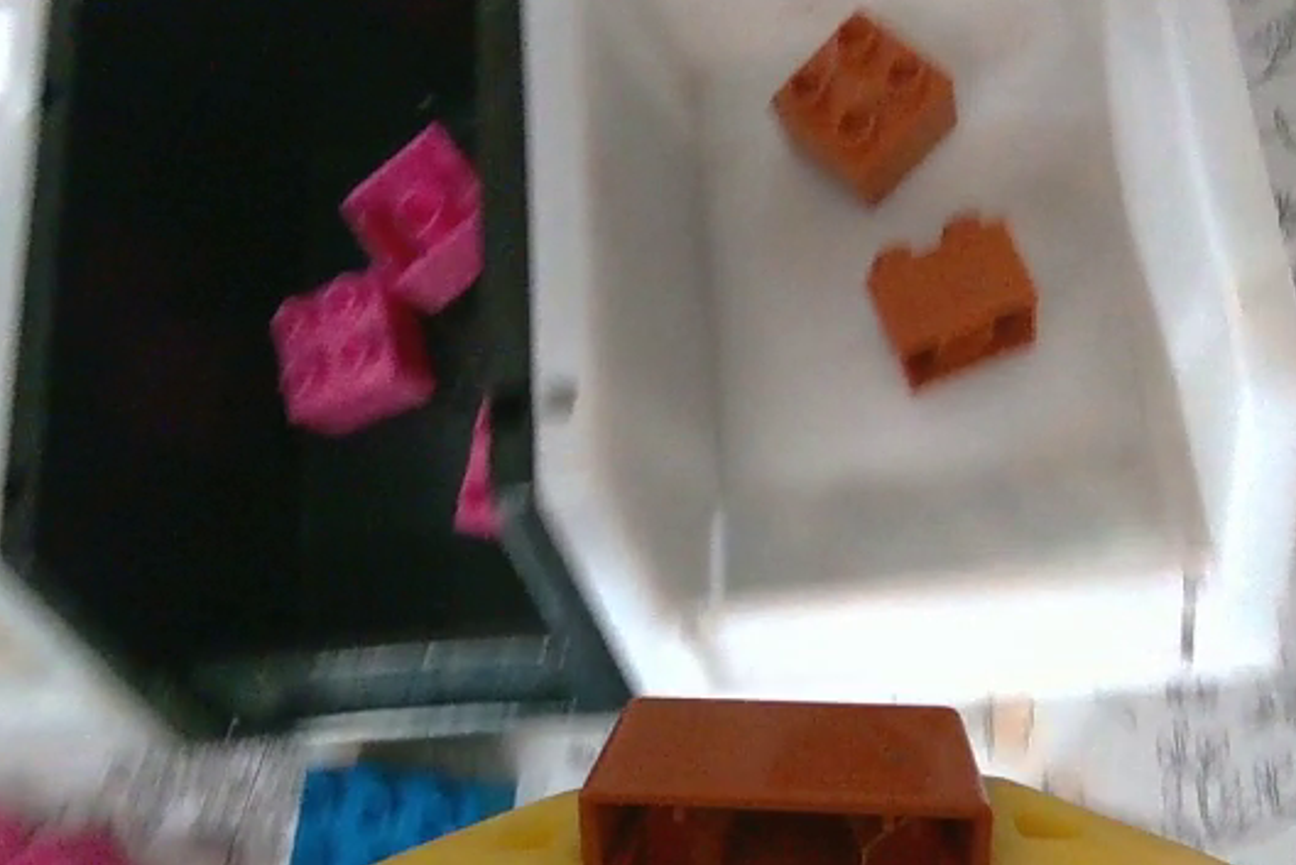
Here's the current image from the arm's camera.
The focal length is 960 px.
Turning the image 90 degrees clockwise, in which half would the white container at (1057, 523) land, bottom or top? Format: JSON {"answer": "bottom"}
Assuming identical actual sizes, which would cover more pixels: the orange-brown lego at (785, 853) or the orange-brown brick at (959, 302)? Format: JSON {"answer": "the orange-brown lego"}
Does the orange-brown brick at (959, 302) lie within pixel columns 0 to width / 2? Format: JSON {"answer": "no"}
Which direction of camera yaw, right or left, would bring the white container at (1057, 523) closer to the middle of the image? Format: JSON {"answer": "right"}
